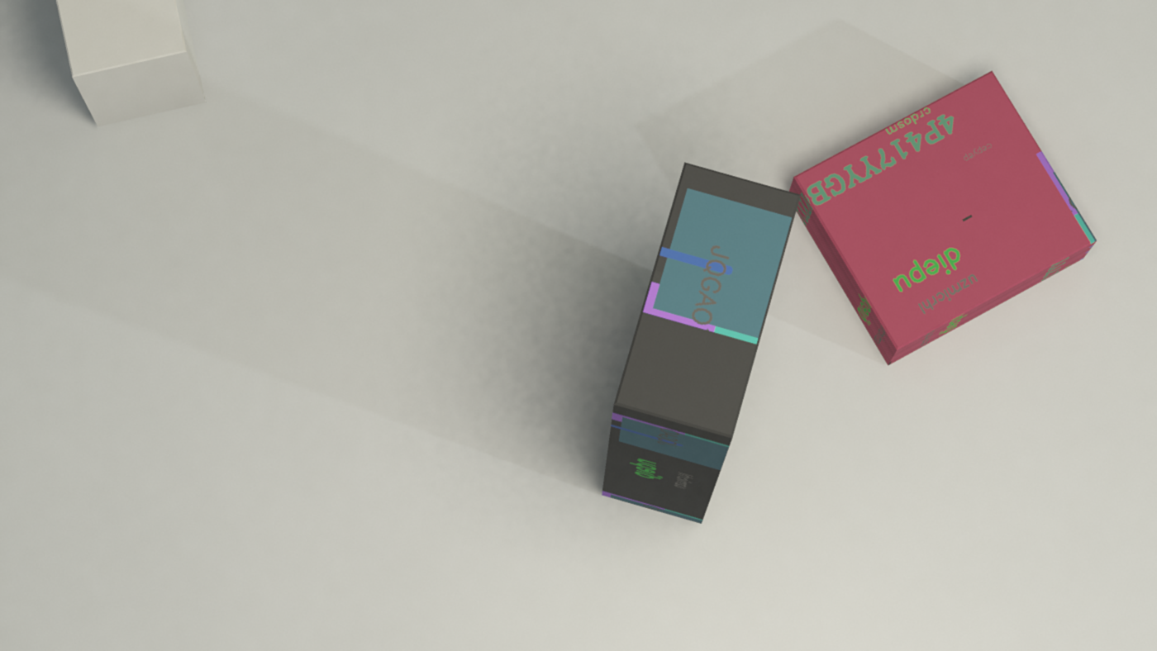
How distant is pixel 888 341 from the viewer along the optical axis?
1.036 metres

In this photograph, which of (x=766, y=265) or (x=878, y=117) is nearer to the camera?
(x=766, y=265)

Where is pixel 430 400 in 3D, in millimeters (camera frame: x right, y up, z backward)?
(-56, -29, -1053)

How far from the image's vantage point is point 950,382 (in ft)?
3.469

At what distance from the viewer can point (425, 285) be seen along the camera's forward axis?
106.3 cm

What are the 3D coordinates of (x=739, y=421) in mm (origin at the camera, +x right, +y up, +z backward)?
(61, -37, -1053)

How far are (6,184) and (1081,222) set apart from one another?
41.3 cm

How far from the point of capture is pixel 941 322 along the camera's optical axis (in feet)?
3.389

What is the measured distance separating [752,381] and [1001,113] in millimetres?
139

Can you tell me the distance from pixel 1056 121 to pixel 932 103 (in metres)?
0.060

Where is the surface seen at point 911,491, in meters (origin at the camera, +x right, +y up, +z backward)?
(0.126, -0.063, -1.047)

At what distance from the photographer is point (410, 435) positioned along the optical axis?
1.049 meters

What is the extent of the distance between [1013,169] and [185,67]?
0.315 metres

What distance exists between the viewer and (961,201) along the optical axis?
1044mm

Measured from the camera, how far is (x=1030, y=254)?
104.0 cm

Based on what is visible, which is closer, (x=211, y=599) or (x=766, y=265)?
(x=766, y=265)

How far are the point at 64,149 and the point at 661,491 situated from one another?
273 mm

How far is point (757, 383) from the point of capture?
3.465 ft

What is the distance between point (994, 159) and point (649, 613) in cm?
21.6

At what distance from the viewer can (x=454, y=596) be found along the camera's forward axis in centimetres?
103.6
